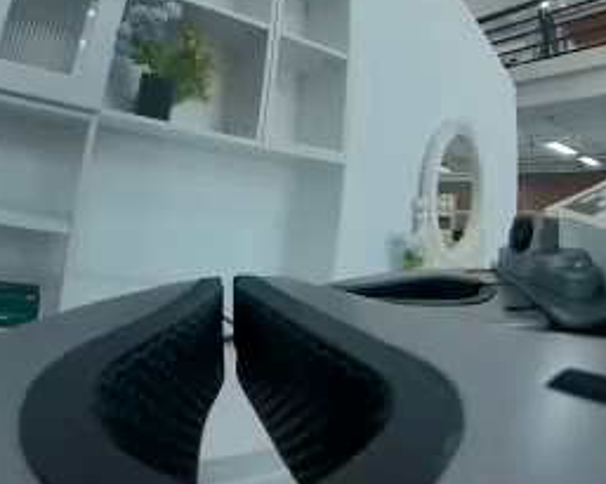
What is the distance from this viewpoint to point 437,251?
173.9 cm

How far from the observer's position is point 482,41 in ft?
6.904

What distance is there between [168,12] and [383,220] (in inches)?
48.80

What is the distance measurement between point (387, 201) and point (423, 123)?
0.465 meters

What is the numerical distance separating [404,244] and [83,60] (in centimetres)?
145.3

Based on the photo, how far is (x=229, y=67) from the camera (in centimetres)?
97.9

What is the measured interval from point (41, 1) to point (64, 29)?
84 mm

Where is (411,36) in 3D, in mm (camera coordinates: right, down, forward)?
(595, -979, 1603)

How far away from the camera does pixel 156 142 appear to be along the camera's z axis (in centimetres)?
94.2

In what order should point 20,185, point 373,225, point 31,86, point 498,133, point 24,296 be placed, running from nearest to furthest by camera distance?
1. point 31,86
2. point 24,296
3. point 20,185
4. point 373,225
5. point 498,133

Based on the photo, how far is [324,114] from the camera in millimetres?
1104

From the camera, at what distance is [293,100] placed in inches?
47.30

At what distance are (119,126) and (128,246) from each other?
364 mm

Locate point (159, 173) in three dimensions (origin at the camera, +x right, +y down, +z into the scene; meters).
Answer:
(-0.411, -0.182, 0.965)

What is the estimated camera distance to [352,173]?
1.445 metres

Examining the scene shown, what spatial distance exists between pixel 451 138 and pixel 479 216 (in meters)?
0.515

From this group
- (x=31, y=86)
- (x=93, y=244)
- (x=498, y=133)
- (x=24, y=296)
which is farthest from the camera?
(x=498, y=133)

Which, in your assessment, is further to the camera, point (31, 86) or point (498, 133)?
point (498, 133)

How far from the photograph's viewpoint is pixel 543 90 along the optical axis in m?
3.676

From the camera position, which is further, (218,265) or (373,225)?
(373,225)

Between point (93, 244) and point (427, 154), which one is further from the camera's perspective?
point (427, 154)

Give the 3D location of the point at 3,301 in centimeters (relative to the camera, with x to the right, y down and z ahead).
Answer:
(-59.7, 17.1, 61.1)

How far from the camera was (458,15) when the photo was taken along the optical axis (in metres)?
1.905
